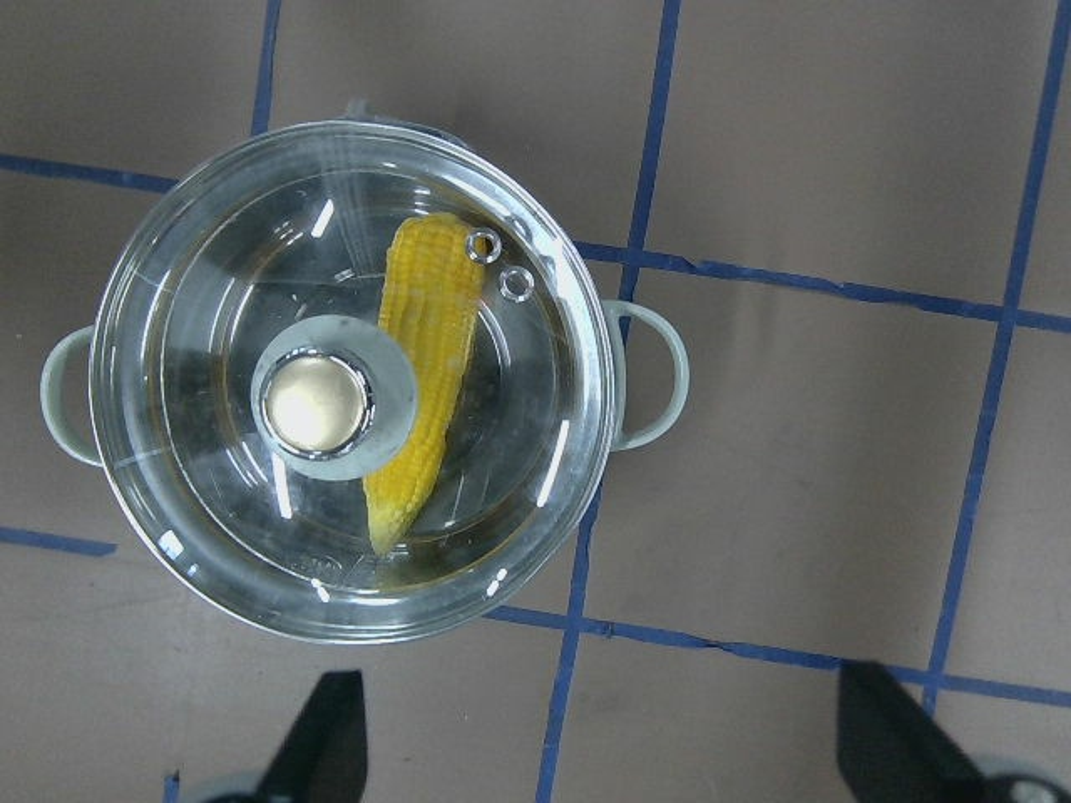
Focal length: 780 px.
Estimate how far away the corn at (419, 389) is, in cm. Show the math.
Physical size ≈ 17.5 cm
Edges: (400, 540), (442, 213)
Size in the image = √((442 − 400)² + (540 − 213)²) = 330 px
Depth = focal length × physical size / size in the image = 780 × 17.5 / 330 = 41.4 cm
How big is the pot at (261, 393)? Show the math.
Physical size ≈ 24.1 cm
Edges: (158, 206), (543, 561)
Size in the image = √((543 − 158)² + (561 − 206)²) = 524 px
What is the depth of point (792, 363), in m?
0.489
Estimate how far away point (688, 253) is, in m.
0.484
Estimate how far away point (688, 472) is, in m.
0.495
